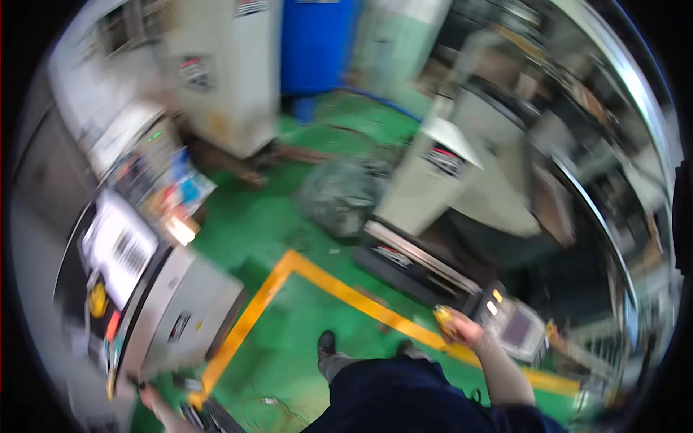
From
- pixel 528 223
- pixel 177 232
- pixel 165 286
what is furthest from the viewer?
pixel 528 223

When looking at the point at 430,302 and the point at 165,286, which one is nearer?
the point at 165,286

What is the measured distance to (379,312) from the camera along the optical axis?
1.438 m

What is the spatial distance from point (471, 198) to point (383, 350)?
118.7cm

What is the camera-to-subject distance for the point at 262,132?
1.277 meters

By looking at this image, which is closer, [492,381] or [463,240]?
[492,381]

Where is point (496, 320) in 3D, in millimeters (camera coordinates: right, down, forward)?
(521, 366, 615)

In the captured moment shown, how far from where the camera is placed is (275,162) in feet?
5.659

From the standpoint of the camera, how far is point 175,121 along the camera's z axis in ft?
3.736

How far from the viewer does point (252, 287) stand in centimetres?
134.7

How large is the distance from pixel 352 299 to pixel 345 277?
0.181 meters

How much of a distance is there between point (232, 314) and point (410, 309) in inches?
47.72

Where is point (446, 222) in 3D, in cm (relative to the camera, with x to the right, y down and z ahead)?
(43.6, 2.0, 96.4)

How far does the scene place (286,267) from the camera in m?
1.498

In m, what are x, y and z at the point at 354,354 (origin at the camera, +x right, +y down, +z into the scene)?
(0.013, 0.913, 1.294)

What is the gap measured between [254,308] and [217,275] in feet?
1.805

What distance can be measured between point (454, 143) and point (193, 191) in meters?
0.931

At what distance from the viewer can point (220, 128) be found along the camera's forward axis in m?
1.178

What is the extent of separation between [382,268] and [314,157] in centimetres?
94.0

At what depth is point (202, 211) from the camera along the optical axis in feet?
4.429

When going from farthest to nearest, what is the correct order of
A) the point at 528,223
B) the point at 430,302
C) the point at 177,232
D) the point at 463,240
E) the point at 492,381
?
the point at 430,302
the point at 463,240
the point at 528,223
the point at 177,232
the point at 492,381

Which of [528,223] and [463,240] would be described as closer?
[528,223]

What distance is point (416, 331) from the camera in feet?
4.464
